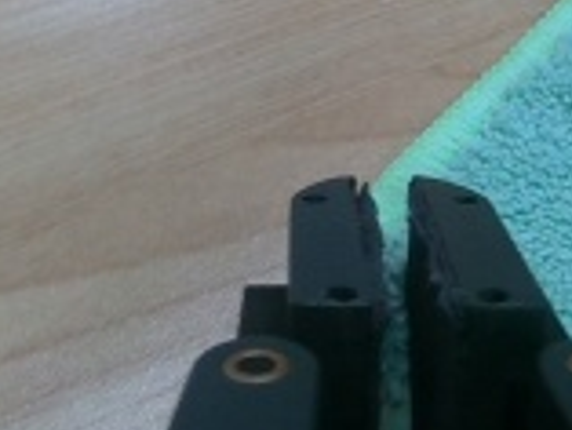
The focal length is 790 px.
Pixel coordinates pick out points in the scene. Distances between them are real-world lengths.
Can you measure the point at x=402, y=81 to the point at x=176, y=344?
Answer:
6 centimeters.
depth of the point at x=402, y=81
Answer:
13 centimeters.
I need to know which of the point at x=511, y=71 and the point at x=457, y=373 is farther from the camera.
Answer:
The point at x=511, y=71.
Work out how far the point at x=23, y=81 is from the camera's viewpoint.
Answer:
13 centimeters.
